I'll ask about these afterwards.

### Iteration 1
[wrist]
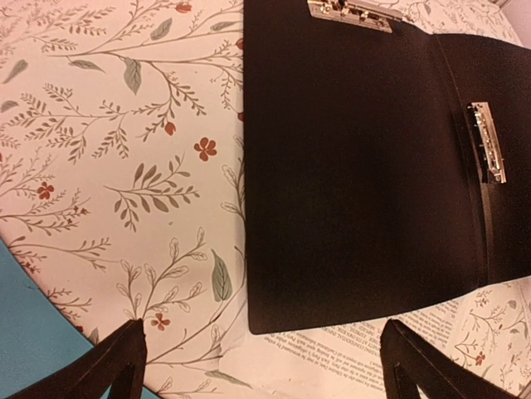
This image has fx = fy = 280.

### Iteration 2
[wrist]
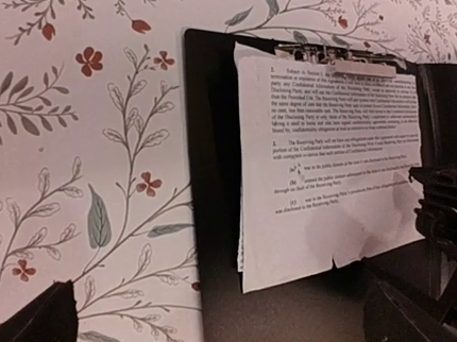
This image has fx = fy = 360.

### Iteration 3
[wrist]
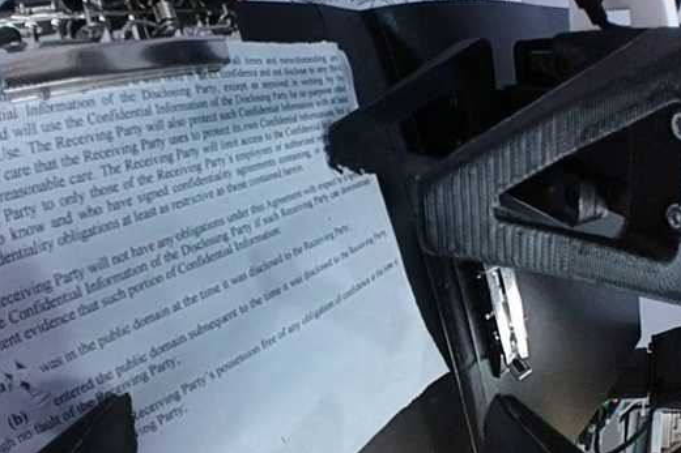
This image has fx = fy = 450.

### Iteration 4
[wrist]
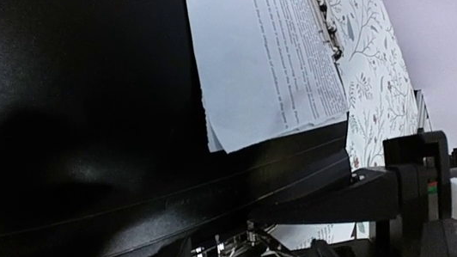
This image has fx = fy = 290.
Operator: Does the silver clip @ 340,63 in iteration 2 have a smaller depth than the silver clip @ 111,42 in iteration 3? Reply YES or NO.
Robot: NO
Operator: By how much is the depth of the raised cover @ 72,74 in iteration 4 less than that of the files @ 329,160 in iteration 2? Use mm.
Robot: 148
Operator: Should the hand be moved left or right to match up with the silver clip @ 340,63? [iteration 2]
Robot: right
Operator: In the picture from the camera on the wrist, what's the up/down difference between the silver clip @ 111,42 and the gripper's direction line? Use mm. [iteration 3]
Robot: up: 79
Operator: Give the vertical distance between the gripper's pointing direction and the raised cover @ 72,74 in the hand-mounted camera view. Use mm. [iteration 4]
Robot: up: 54
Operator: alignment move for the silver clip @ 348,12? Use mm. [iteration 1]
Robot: right: 93, up: 158
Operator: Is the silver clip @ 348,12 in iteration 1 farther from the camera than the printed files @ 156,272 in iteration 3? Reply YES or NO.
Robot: YES
